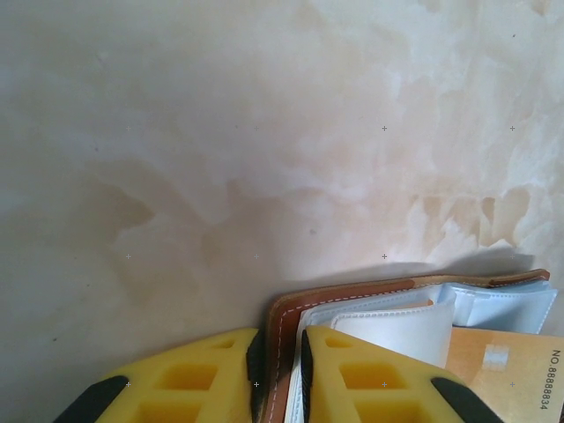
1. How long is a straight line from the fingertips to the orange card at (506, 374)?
Approx. 9.4 centimetres
